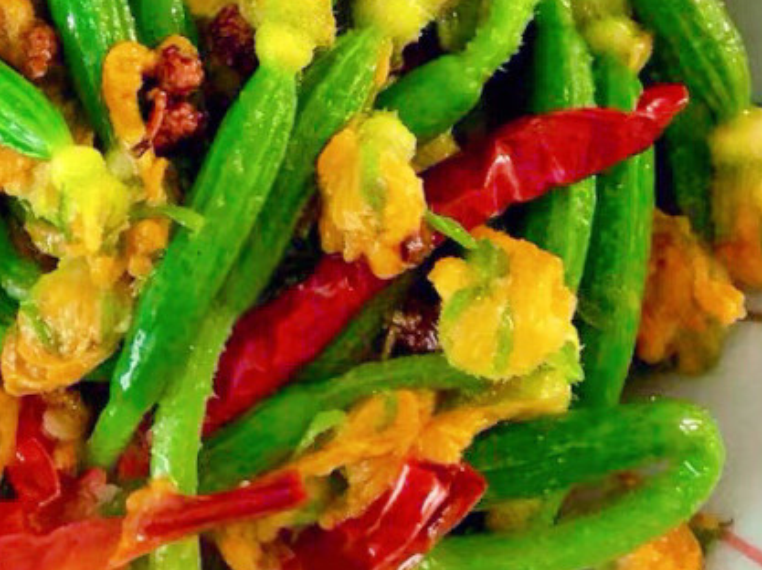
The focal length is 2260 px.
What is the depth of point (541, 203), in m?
0.267
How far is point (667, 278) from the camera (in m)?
0.278
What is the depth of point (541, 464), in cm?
26.0
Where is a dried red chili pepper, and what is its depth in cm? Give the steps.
Pixel: (452, 198)
Endpoints: (203, 424), (678, 84)
Apparent size = √((678 − 203)² + (424 − 84)²) = 584 px
Real size ≈ 6.8 cm
Distance from the camera = focal length × real size / apparent size = 2260 × 6.8 / 584 = 26.3 cm
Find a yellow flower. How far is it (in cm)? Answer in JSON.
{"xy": [759, 200], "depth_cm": 27.4}
